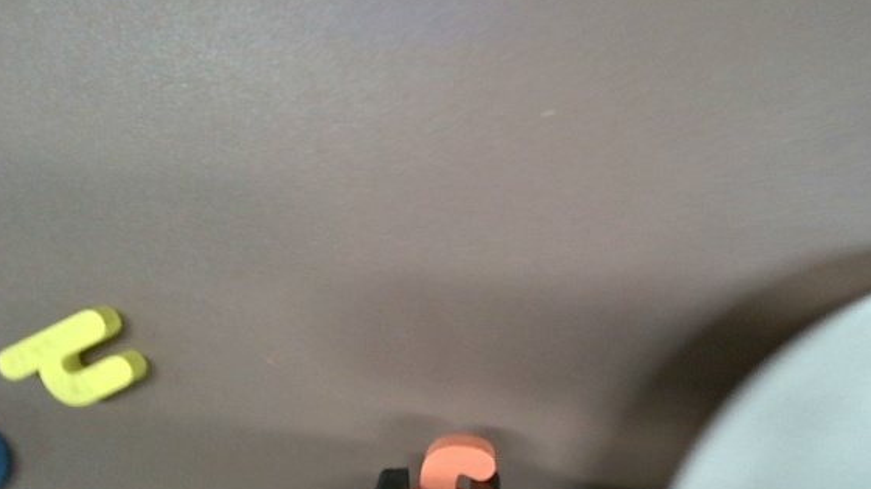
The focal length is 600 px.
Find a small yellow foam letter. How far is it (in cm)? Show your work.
Position in the image: (48, 354)
Edge pixels: (53, 326), (91, 402)
Span in pixels = sqrt((91 - 53)^2 + (402 - 326)^2) = 85 px
True span ≈ 2.4 cm
Distance from the camera = focal length * true span / span in pixels = 600 * 2.4 / 85 = 16.9 cm
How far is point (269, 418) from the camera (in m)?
0.176
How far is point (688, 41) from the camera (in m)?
0.159
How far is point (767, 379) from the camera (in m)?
0.150
